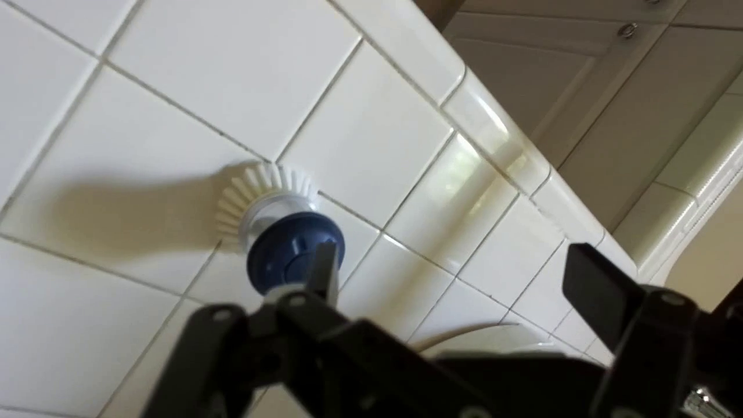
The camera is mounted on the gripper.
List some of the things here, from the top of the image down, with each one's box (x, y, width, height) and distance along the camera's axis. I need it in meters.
1. white cabinet: [444, 12, 221, 155]; 0.865 m
2. metal cabinet knob: [617, 23, 21, 16]; 0.793 m
3. white cabinet: [560, 27, 183, 204]; 0.682 m
4. blue scrub brush: [216, 163, 129, 132]; 0.247 m

